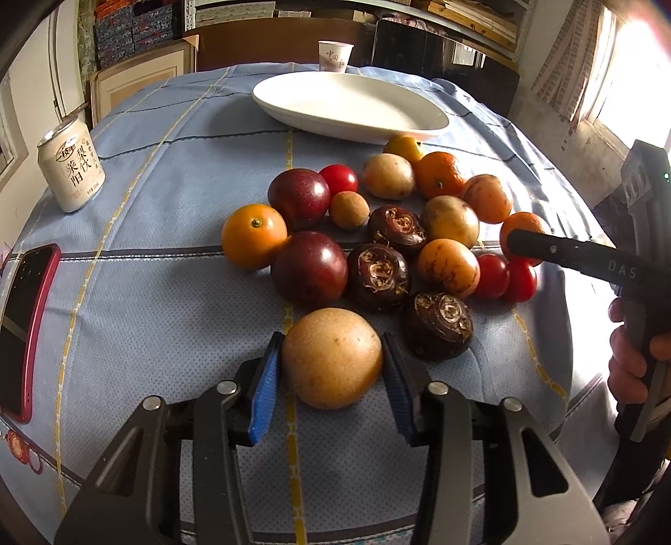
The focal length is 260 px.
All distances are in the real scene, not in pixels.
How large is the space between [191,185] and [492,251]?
0.27 m

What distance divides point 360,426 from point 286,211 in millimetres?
125

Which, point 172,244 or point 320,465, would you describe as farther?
point 172,244

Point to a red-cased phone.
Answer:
(25, 330)

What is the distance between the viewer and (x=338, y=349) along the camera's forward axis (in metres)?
0.10

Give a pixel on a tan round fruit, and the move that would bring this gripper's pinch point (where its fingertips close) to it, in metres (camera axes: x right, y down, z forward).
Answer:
(331, 358), offset (0.000, -0.003, -0.034)

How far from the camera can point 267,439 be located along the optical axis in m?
0.10

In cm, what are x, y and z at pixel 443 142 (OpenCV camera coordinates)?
(15.4, -18.6, 29.8)

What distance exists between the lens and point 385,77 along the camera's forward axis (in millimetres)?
481

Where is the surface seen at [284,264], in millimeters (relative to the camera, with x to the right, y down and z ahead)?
(-22, -6, 120)

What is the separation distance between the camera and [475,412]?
0.07 meters

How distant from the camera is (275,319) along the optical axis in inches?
5.26

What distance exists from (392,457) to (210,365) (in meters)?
0.10

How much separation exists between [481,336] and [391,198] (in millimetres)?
122

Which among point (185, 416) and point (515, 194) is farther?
point (515, 194)

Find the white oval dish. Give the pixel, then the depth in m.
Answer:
(293,112), 0.204 m

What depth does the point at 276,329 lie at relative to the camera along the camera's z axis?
131mm

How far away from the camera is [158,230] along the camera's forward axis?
0.522 ft

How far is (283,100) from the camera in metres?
0.29

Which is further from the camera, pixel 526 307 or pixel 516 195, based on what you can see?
pixel 516 195

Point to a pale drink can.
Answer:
(71, 167)
